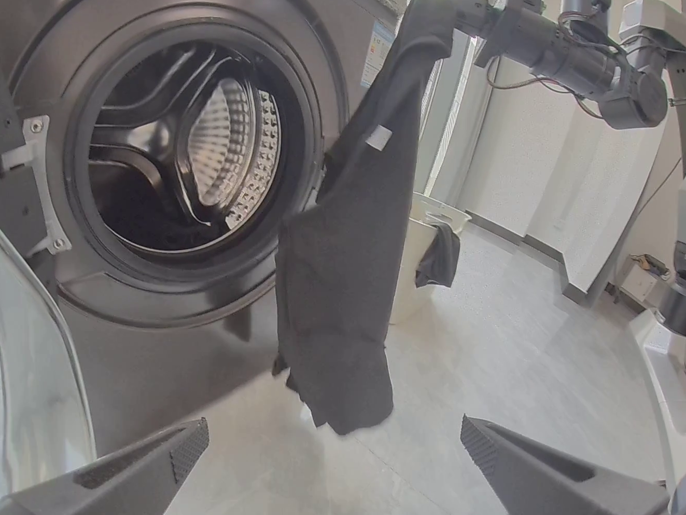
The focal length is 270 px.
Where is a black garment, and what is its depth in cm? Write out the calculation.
Pixel: (438, 267)
Opposite edges: (433, 284), (446, 223)
Size in the image = sqrt((446 - 433)^2 + (284 - 223)^2) = 62 px
Physical size: about 16.4 cm
Depth = focal length * physical size / size in the image = 270 * 16.4 / 62 = 71.4 cm
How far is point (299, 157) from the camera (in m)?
0.379
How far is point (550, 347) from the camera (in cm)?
89.5
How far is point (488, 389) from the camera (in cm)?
63.3
